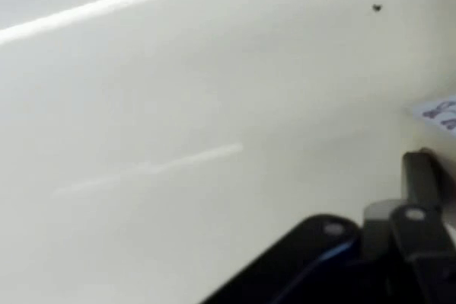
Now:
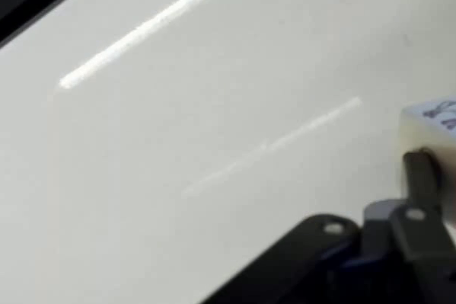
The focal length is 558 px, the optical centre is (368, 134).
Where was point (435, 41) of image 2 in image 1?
[228, 142]
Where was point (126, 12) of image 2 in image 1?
out of view
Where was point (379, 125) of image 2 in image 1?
[170, 200]
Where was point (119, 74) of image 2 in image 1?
out of view
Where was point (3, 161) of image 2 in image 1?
out of view
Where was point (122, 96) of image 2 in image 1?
out of view
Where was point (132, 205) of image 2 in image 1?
out of view
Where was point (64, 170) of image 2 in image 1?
out of view
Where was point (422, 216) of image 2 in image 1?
on the gripper
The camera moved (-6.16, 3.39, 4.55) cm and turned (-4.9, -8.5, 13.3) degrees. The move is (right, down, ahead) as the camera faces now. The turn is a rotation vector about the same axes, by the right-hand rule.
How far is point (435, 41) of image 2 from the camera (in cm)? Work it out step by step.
Same point in image 1: (228, 142)
Lens distortion: small
With the camera's turn undone = (228, 142) rotated by (4.9, 8.5, -13.3) degrees = (313, 117)
Parallax in x = 313 - 435 = -122 px
Pixels from centre = 313 - 368 = -55 px
Depth = (focal length · move right - pixels from centre · move ahead) / parallax = (558 · (-6.16) - (-55) · 4.55) / (-122) = (-3437.28 - (-250.25)) / (-122) = -3187.03 / (-122) = 26.1 cm
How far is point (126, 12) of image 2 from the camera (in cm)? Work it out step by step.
Same point in image 1: out of view, so can't triangulate
Estimated depth ≈ 25.0 cm
